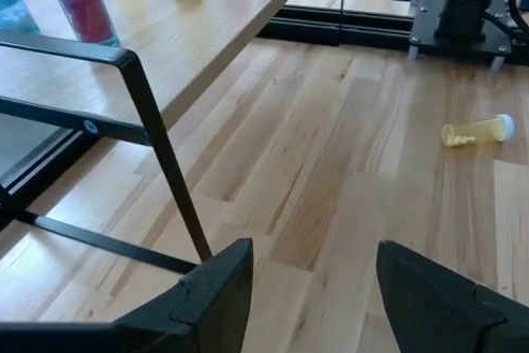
Operator: To point the jaws dead-on at the blue bottle at (6, 17), how much should they move horizontally and vertically in the tool frame (centimeters)?
Robot: 18.7 left and 8.7 up
Operator: In gripper-forward terms, how far away is the yellow bottle at (491, 130) from the tips (centimeters)?
Robot: 25.0
Operator: Checking alignment with the yellow bottle at (491, 130): does the arm go left or right?
Robot: right
Operator: Moving forward 22 cm along where it's aimed, does the hand stay short of the blue bottle at (6, 17)?
Robot: Nope
